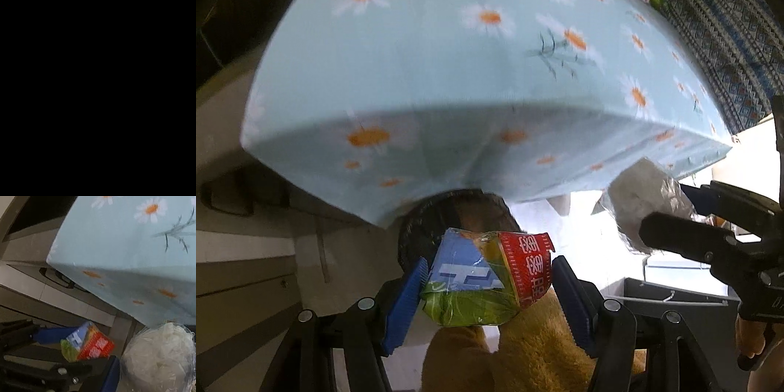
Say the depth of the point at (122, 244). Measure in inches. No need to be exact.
8 inches.
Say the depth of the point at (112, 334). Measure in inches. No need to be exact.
47 inches.
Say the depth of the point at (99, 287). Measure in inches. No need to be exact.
13 inches.
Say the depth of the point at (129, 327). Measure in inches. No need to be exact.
45 inches.
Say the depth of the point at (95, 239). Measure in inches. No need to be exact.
9 inches.
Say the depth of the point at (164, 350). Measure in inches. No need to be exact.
4 inches.
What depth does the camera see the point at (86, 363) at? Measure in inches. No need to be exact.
6 inches.
